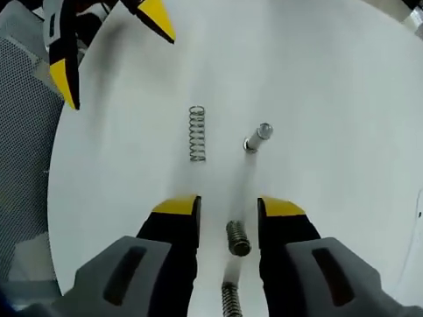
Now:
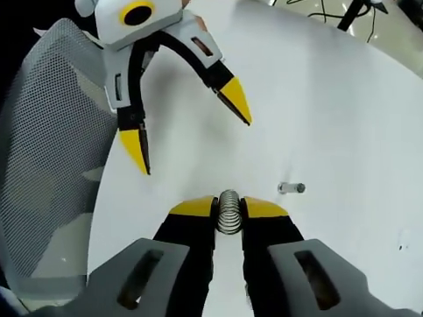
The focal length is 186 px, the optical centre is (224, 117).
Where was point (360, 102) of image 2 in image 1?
[339, 40]
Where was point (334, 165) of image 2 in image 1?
[320, 109]
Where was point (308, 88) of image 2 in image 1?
[271, 26]
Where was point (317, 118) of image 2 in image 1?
[287, 56]
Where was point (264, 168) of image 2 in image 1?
[221, 119]
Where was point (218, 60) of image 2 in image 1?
out of view
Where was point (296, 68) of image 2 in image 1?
[255, 10]
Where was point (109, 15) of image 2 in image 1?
moved
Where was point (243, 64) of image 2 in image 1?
[191, 12]
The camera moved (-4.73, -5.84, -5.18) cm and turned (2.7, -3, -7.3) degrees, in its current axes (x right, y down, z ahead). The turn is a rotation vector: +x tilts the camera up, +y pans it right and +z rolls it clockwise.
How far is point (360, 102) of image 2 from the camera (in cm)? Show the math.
In image 1: (339, 40)
Lens distortion: too large to triangulate
Depth by eye ≈ 28.5 cm
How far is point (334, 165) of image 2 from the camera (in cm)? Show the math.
In image 1: (320, 109)
Lens distortion: too large to triangulate
Depth by eye ≈ 24.3 cm
